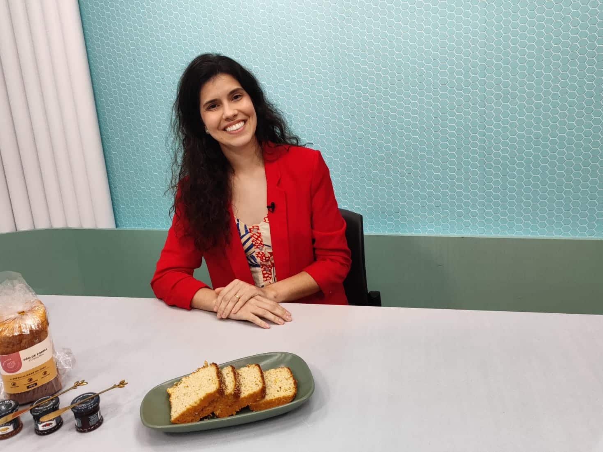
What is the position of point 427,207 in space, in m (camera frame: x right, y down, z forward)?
(0.61, -0.09, 2.55)

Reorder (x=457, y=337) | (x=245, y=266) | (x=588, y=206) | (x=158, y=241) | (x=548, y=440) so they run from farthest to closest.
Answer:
(x=158, y=241) → (x=588, y=206) → (x=245, y=266) → (x=457, y=337) → (x=548, y=440)

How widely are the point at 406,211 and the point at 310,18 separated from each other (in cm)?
103

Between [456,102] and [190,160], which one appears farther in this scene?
[456,102]

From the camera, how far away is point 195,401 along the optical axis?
3.43 ft

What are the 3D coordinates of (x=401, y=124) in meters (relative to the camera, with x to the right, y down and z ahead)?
(0.47, -0.48, 2.47)

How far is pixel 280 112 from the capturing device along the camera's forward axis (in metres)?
2.43

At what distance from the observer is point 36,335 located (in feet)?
3.74

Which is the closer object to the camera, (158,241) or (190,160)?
(190,160)

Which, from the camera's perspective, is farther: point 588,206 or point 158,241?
point 158,241

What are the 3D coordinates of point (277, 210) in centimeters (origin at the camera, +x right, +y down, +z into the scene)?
(-8, -5, 181)

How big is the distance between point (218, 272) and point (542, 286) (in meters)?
1.53

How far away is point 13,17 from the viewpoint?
2580 millimetres

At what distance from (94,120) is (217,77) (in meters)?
1.31

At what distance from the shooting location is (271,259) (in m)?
1.85

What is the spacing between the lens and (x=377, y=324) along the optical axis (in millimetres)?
1405

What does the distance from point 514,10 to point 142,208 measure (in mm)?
2117

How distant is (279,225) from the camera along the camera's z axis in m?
1.81

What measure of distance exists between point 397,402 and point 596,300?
175cm

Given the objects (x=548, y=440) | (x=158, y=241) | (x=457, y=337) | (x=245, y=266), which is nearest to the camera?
(x=548, y=440)

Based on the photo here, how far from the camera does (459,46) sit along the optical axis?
2.32 metres

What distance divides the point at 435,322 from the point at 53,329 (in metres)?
1.09

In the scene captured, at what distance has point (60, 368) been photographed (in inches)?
49.5
